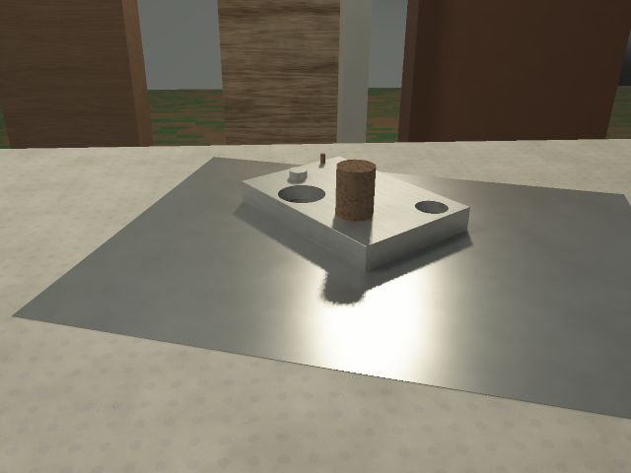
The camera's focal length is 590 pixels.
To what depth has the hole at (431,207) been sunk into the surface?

1.2 cm

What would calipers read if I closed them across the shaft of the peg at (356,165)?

3.9 cm

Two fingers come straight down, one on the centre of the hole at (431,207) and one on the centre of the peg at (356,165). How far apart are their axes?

8.5 cm

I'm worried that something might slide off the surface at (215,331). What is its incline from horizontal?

0 degrees

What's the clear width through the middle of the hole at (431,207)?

3.5 cm

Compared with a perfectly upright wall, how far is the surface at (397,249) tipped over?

0 degrees

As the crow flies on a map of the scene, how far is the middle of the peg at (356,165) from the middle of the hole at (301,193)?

7.6 cm

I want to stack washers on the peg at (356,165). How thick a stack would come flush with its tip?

5.2 cm

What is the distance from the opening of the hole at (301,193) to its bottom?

1.7 cm

